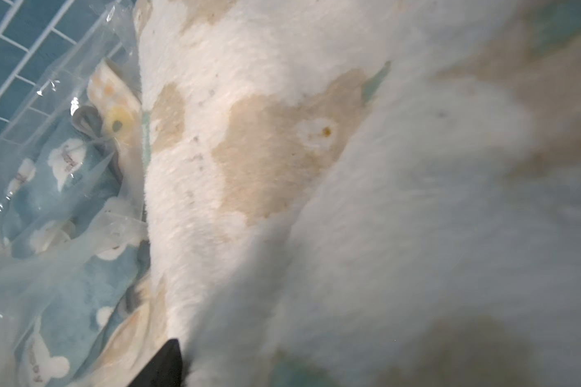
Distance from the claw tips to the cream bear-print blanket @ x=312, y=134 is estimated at 7.8 cm.
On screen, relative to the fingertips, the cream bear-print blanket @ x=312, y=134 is higher.
